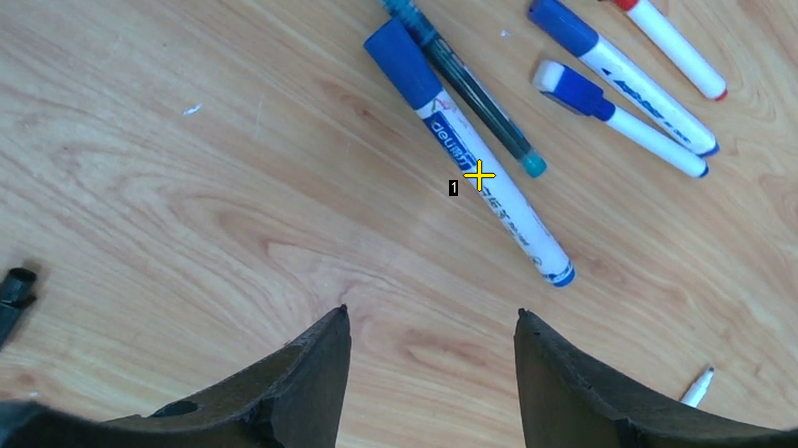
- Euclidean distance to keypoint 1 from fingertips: 7.8 centimetres.
